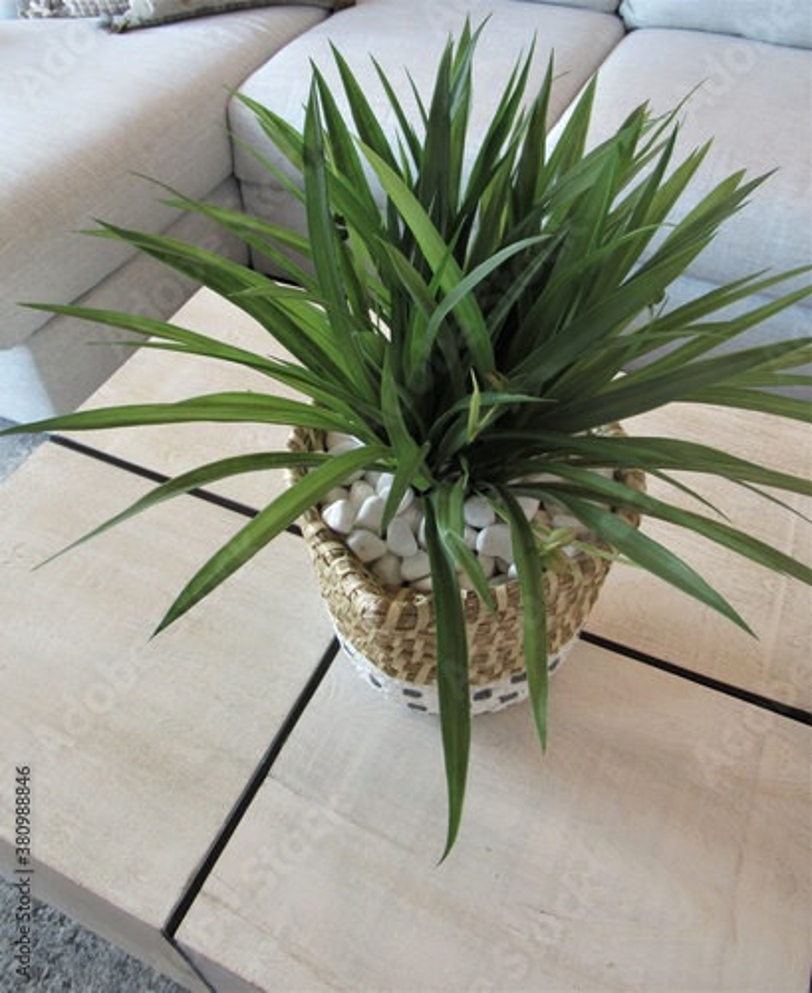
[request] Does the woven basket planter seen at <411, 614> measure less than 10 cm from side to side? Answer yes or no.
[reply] no
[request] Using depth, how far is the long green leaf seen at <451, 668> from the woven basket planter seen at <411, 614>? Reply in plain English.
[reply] The woven basket planter seen at <411, 614> lies at a distance from the long green leaf seen at <451, 668> of about 66 mm.
